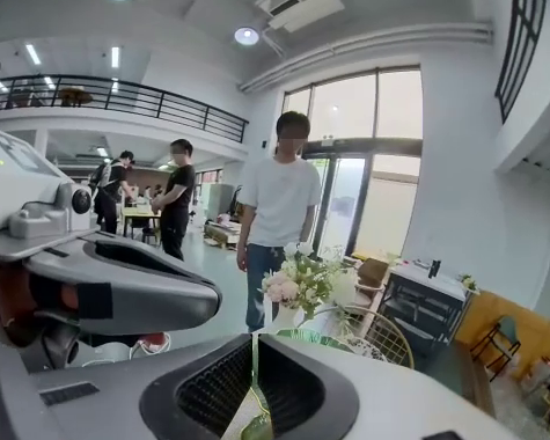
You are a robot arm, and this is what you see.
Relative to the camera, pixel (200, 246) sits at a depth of 3.57 m.
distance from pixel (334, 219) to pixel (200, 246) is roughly 2.89 m
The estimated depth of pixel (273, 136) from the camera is 4.53 m.
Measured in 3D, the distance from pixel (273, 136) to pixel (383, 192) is 3.02 m.
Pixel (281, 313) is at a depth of 0.43 m.
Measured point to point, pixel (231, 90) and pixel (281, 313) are 5.95 m apart.
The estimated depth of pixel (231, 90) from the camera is 4.58 m.
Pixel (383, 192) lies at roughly 3.03 m from the camera.
